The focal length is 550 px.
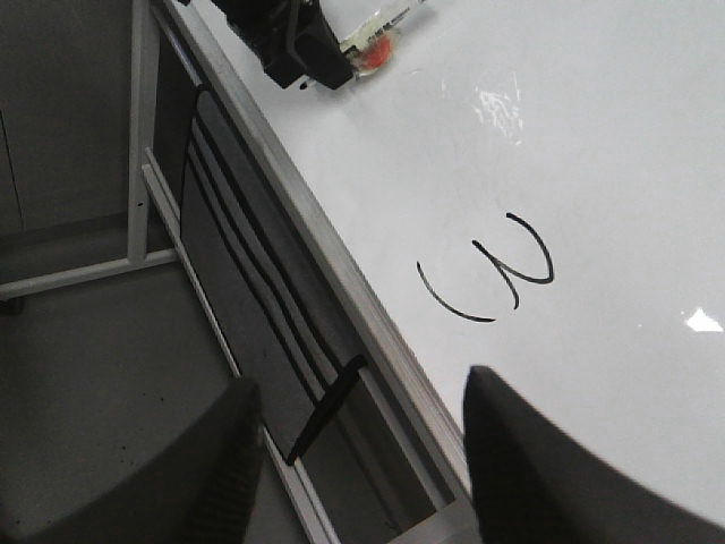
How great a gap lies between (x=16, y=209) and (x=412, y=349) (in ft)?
3.31

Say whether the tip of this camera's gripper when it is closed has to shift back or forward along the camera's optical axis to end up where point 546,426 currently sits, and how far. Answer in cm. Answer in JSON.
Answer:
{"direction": "back", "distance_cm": 2.9}

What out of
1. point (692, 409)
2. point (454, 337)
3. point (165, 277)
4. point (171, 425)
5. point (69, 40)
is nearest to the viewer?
point (692, 409)

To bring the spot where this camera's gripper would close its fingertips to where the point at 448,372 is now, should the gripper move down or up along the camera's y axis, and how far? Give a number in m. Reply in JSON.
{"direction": "down", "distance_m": 0.044}

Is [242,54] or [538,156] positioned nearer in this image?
[538,156]

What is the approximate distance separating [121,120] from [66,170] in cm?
16.3

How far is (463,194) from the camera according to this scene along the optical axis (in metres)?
0.39

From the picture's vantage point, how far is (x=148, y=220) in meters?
1.17

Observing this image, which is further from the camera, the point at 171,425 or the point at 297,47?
the point at 171,425

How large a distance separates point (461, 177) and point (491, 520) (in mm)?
311

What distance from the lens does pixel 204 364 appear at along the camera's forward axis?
1226mm

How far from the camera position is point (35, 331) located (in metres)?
1.16

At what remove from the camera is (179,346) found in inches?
48.50

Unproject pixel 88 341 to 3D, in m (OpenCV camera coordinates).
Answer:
(-0.588, 0.172, 1.181)

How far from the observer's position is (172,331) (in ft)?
4.09

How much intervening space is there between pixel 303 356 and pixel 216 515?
1.675ft

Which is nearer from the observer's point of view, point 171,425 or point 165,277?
point 171,425

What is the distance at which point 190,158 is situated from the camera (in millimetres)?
730

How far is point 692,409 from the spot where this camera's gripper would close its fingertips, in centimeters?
25.8

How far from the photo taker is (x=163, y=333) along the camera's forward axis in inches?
48.69

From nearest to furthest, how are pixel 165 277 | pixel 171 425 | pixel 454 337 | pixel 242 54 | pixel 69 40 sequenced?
pixel 454 337, pixel 242 54, pixel 69 40, pixel 171 425, pixel 165 277

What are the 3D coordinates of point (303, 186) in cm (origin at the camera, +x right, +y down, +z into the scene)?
(-5.4, -6.2, 46.3)

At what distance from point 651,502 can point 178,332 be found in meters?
1.27

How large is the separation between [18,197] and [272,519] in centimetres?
77.9

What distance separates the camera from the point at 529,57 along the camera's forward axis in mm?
373

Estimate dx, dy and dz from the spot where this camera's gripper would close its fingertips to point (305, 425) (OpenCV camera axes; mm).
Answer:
(-70, 153, 504)

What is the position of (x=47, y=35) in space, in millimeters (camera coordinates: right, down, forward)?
(-466, -327, 815)
